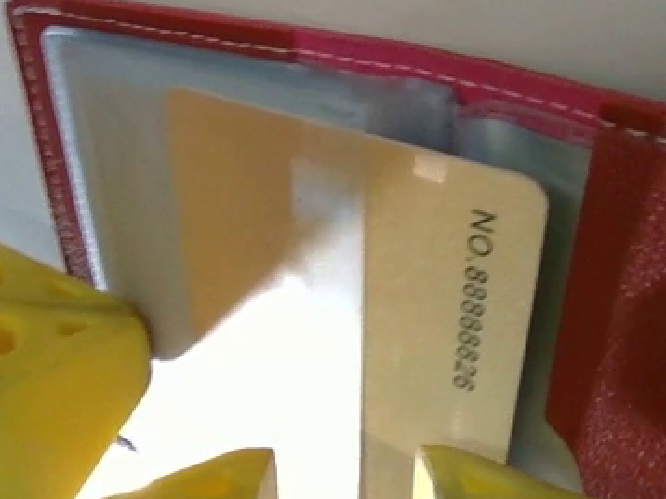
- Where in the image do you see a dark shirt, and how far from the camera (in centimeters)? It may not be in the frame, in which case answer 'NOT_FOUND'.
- NOT_FOUND
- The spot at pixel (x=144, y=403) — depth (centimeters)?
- Approx. 14.6 cm.
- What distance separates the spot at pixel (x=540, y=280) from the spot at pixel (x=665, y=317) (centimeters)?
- Approx. 1.4 cm.
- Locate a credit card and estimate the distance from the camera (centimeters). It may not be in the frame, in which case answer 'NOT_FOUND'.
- (x=369, y=269), 9.1 cm
